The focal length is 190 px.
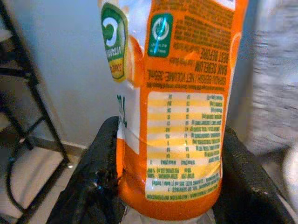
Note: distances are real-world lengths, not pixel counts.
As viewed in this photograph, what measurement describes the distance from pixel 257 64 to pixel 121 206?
0.312 metres

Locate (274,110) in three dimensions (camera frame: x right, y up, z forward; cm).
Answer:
(20.6, 0.0, 30.9)

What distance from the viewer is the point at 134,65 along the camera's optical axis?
0.058m

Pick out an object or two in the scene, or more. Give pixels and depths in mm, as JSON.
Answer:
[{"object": "bottle", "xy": [173, 98], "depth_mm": 57}]

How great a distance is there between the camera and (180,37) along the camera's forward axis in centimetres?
5.5

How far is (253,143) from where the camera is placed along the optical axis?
344mm

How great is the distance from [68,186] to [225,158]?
0.052 metres

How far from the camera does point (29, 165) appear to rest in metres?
0.930

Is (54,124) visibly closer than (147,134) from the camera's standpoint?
No

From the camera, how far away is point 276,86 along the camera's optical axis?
11.66 inches

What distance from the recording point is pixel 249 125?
33.3 cm

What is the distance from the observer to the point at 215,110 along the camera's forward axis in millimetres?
60

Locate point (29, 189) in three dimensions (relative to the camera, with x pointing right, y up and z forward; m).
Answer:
(-0.528, -0.347, 0.840)

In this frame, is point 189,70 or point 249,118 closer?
point 189,70

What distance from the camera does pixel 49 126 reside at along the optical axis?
813mm

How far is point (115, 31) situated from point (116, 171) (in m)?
0.046

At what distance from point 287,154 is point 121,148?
383 millimetres

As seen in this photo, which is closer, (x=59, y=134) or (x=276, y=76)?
(x=276, y=76)
